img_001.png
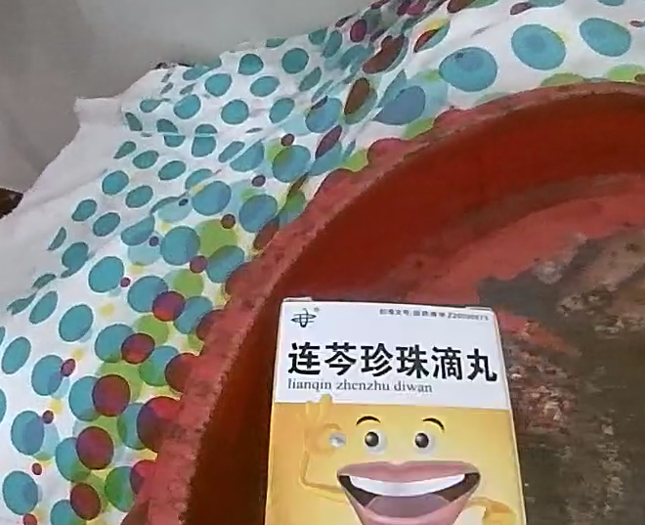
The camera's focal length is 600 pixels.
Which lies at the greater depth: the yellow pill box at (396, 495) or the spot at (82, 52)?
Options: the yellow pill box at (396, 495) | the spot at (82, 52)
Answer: the spot at (82, 52)
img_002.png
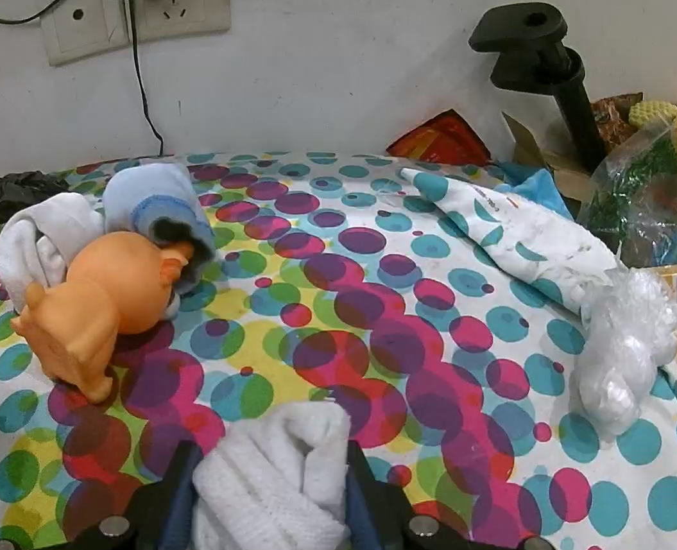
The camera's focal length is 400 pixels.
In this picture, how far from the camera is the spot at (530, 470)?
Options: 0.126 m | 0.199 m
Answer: 0.126 m
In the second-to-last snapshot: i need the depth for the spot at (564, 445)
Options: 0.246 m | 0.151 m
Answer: 0.151 m
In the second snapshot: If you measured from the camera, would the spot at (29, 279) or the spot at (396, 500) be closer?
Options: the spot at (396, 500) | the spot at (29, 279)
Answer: the spot at (396, 500)
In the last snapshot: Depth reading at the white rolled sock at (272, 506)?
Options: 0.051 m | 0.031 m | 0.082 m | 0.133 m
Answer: 0.082 m
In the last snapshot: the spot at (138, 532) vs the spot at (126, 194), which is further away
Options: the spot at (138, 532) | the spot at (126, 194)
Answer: the spot at (126, 194)
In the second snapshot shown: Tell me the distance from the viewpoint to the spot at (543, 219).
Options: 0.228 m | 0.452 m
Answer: 0.228 m
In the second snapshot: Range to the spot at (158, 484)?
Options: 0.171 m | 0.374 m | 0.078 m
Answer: 0.078 m
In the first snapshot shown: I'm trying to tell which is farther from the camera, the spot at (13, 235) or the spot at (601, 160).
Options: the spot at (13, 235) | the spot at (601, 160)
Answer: the spot at (13, 235)
